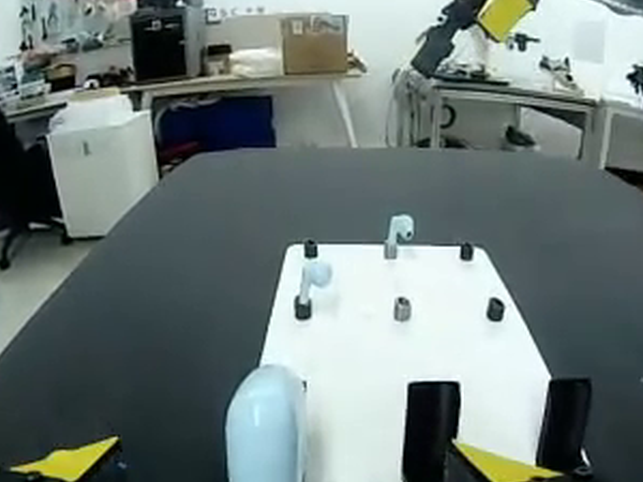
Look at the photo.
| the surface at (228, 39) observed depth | 2.80 m |
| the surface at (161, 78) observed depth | 2.52 m |
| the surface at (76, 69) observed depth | 2.88 m |
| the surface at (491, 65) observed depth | 2.49 m |
